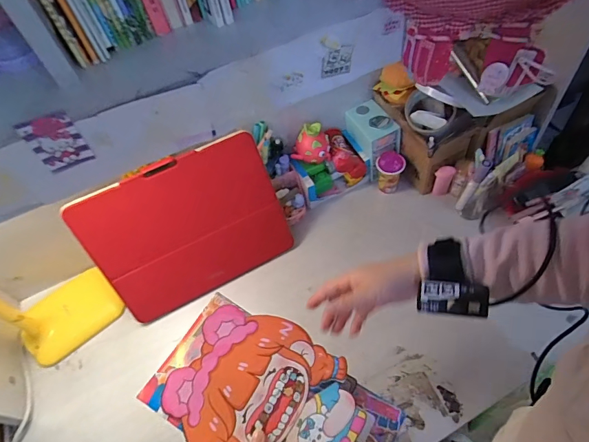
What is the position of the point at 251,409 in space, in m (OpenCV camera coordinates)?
(-0.045, 0.201, 0.426)

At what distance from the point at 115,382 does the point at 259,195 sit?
0.36 meters

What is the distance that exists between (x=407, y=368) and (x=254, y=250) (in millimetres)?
317

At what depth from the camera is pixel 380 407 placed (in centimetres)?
43.7

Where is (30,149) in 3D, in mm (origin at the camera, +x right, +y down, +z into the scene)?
(-199, -54, 315)

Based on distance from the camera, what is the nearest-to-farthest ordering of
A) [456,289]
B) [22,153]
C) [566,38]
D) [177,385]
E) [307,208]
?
[22,153] < [456,289] < [177,385] < [566,38] < [307,208]

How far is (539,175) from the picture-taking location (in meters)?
0.69

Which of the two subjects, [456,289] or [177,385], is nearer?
[456,289]

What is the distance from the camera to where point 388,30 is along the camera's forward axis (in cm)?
38.6

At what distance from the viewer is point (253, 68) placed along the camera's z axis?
34.9 cm

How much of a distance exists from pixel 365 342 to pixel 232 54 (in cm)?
45.4

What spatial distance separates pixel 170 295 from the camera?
66.8cm

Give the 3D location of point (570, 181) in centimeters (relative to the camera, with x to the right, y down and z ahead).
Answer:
(48.6, -7.0, 67.0)

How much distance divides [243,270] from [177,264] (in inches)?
4.41

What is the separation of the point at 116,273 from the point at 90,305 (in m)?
0.12

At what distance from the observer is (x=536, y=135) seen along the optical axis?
70.8 centimetres

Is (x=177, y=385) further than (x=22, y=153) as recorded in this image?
Yes

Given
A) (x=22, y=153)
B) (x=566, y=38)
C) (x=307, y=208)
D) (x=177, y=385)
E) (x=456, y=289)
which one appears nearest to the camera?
(x=22, y=153)

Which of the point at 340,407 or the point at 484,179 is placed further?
the point at 484,179

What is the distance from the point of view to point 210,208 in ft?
2.12

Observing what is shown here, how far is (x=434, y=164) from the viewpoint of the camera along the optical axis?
70.8 cm

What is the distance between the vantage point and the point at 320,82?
1.295 feet

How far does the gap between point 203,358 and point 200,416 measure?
5.8cm
